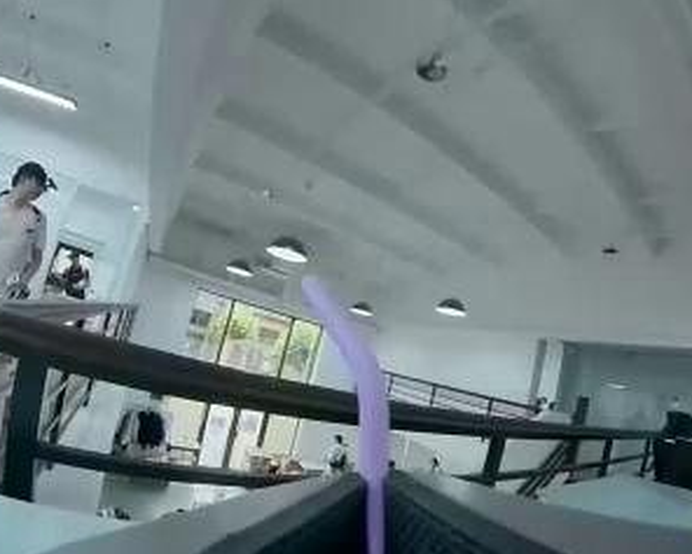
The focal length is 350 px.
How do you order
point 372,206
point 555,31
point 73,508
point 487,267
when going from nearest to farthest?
point 73,508 < point 555,31 < point 372,206 < point 487,267

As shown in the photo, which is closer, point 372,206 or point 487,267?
point 372,206

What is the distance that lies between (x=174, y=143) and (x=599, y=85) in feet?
10.93

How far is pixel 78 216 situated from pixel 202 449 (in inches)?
227.47

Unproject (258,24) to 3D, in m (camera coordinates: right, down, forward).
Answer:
(-0.808, -2.277, 2.811)

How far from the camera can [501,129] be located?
135.61 inches

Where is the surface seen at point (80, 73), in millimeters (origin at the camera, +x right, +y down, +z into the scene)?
(-3504, -2720, 3764)

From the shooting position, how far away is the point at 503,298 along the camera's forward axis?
629.8 cm

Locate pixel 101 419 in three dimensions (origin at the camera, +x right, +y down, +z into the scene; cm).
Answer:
(-210.9, 117.7, 255.9)

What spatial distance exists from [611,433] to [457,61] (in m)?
3.17

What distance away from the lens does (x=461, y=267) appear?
734.8 centimetres

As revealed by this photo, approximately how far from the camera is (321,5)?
2592 millimetres

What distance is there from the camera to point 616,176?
323.9 cm

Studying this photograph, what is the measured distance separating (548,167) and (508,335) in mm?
3448

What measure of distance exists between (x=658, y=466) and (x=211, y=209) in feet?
25.48

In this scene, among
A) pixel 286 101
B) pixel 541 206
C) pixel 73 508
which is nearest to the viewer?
pixel 73 508

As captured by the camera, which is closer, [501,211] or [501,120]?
[501,120]

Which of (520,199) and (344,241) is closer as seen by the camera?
(520,199)

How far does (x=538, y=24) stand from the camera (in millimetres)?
2092

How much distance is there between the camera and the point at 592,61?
7.175ft

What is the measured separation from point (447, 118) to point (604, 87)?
1593 millimetres

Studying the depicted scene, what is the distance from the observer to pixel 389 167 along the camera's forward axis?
472.3 centimetres

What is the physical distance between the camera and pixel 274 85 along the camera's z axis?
3656 millimetres
